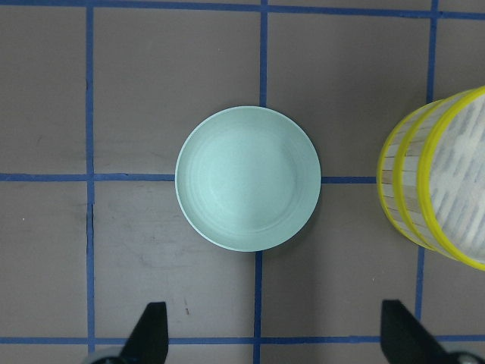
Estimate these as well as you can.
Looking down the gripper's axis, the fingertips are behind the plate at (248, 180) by 35 centimeters.
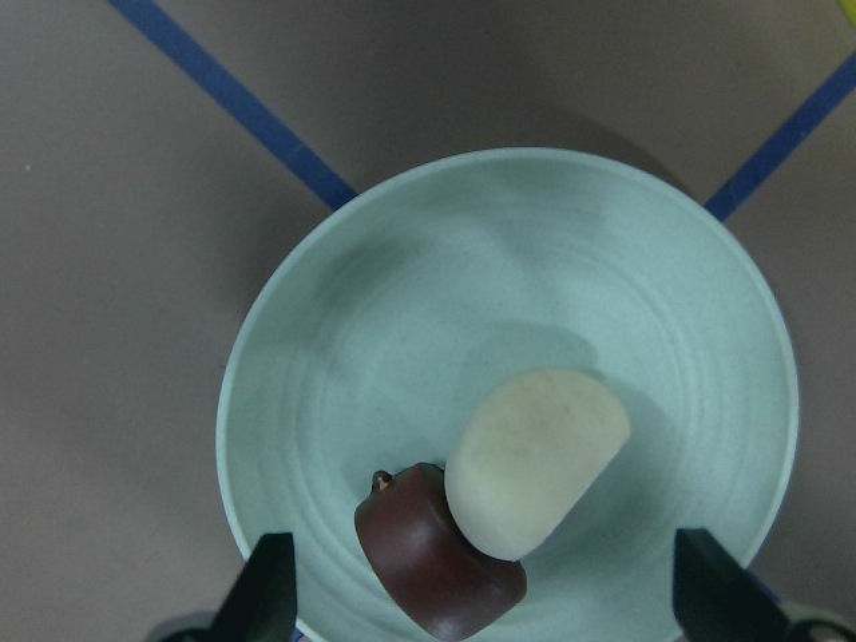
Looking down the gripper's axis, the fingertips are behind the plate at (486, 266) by 6 centimeters.
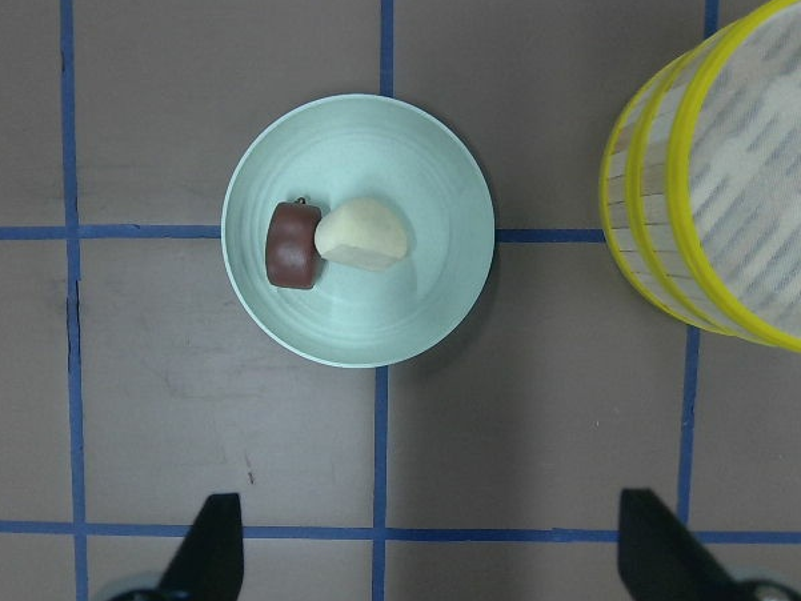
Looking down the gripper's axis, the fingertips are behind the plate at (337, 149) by 32 centimeters.
